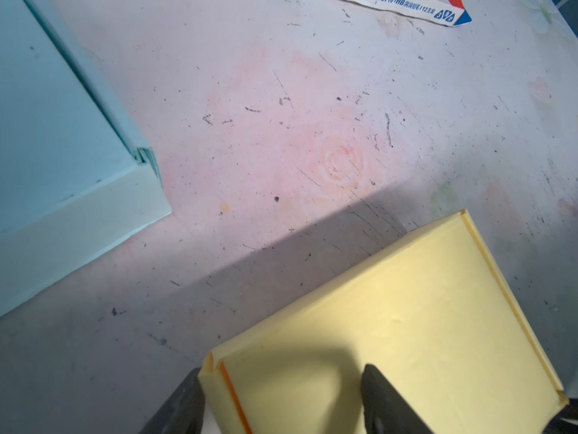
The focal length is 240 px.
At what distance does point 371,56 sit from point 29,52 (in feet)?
0.72

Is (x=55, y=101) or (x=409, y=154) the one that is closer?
(x=55, y=101)

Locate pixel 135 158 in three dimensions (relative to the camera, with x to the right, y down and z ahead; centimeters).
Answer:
(-6.1, -2.1, 9.7)

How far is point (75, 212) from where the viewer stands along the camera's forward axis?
0.293 feet

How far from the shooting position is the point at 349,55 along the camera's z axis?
0.697 ft

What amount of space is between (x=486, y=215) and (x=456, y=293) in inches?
4.86

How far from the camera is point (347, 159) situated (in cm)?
18.1

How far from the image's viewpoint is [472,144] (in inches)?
9.04

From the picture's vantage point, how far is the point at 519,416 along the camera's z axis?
11.7cm

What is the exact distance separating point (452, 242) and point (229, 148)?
13.8cm

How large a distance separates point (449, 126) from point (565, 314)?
6.89 inches

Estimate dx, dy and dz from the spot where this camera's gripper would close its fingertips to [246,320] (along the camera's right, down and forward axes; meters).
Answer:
(-0.019, -0.005, 0.039)

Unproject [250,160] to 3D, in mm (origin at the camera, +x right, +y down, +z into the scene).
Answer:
(-25, -33, 157)

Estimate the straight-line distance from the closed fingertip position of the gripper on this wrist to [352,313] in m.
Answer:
0.04

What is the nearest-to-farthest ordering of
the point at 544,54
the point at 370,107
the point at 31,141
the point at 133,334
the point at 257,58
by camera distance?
the point at 31,141 < the point at 133,334 < the point at 257,58 < the point at 370,107 < the point at 544,54

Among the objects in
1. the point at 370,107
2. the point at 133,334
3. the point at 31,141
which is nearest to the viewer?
the point at 31,141

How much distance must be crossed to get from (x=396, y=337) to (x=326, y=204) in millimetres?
86

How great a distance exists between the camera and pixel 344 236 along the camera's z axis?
162 mm

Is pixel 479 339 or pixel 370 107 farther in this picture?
pixel 370 107

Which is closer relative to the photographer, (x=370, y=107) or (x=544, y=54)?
(x=370, y=107)

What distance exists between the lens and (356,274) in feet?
0.35

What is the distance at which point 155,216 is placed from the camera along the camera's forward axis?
0.13 m

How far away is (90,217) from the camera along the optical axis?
0.315 feet

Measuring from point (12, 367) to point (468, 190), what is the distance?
0.995ft

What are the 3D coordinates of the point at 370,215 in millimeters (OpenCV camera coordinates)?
(57, 0, 173)

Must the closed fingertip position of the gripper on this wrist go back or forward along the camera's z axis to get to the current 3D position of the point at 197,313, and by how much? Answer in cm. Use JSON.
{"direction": "forward", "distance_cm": 3.3}

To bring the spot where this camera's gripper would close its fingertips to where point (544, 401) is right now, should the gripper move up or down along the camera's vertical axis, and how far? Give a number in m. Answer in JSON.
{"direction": "down", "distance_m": 0.032}
